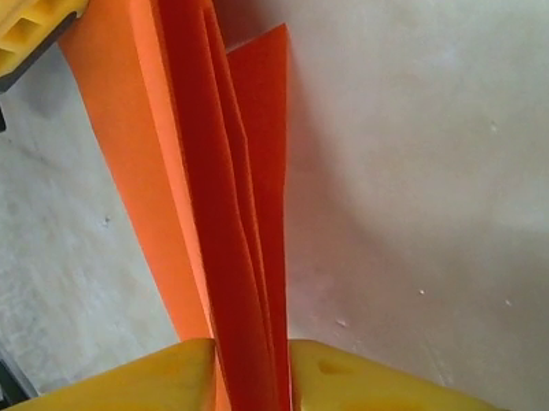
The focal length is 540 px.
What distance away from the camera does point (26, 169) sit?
23.7cm

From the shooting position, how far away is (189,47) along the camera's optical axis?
94mm

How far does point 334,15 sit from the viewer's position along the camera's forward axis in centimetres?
8.6

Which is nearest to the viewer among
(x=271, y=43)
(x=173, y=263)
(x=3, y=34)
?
(x=271, y=43)

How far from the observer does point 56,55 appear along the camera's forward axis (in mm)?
173

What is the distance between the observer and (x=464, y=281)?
8.6cm

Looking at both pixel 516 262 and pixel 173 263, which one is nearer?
pixel 516 262

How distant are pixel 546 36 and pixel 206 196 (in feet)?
0.19

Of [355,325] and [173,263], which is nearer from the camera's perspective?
[355,325]

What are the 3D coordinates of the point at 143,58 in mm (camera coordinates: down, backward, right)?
(-30, -105, -26)

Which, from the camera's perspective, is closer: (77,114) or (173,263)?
(173,263)

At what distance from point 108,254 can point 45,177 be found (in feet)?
0.17

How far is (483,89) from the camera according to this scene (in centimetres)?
7.3

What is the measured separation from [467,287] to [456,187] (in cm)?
1.6

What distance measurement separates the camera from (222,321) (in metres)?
0.10

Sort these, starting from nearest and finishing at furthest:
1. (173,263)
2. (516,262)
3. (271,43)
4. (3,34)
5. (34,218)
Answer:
(516,262)
(271,43)
(3,34)
(173,263)
(34,218)

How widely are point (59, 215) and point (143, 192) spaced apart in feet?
0.31

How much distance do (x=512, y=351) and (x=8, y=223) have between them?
0.911 feet

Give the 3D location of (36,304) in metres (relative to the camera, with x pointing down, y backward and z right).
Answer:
(0.056, -0.301, -0.134)

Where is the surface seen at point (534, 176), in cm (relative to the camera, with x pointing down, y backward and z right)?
(-0.4, -7.2, 3.4)

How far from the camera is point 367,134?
9.0 cm

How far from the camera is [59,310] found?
10.54 inches

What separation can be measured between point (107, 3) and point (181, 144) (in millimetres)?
59
